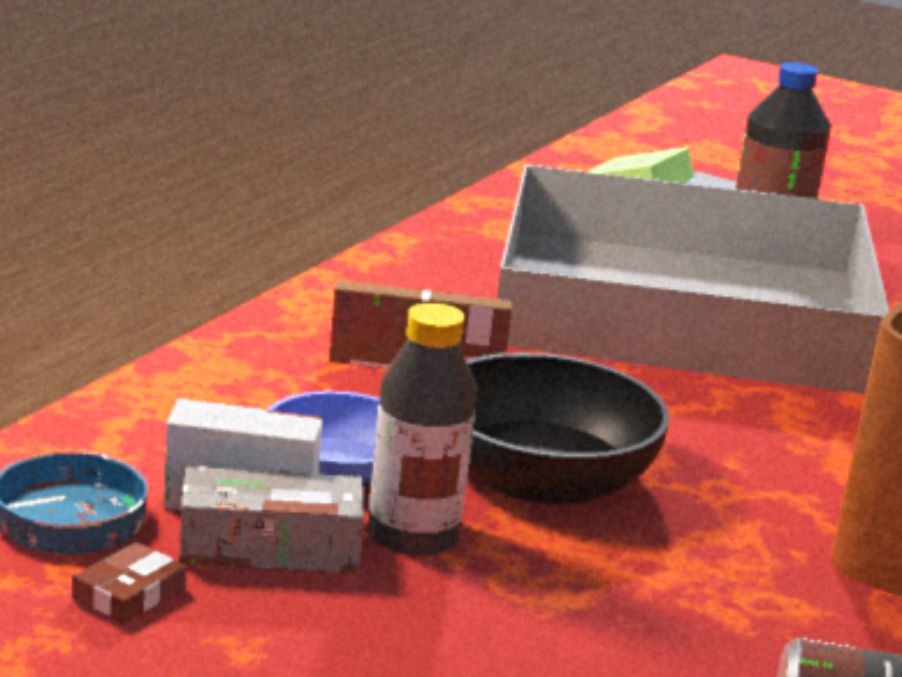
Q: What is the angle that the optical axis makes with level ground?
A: Around 24°.
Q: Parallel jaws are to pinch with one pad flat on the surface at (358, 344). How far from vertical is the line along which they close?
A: Around 90°.
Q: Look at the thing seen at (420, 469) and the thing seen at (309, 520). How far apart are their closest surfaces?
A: Around 0.6 cm.
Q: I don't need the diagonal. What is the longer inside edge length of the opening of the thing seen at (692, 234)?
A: Around 26.0 cm.
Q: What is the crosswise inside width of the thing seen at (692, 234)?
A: Around 22.8 cm.
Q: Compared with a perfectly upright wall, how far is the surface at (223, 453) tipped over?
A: Around 0°.
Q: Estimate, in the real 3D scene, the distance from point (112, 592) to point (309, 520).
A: Around 11.8 cm.
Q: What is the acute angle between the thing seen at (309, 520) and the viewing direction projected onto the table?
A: Around 84°.
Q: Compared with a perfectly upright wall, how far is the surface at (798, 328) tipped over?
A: Around 0°.
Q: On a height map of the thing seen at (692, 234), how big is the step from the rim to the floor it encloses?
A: Around 5.7 cm.
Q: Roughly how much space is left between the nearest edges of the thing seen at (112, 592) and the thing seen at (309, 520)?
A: Around 1.7 cm.
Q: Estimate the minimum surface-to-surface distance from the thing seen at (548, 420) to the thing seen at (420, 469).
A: Around 2.4 cm.
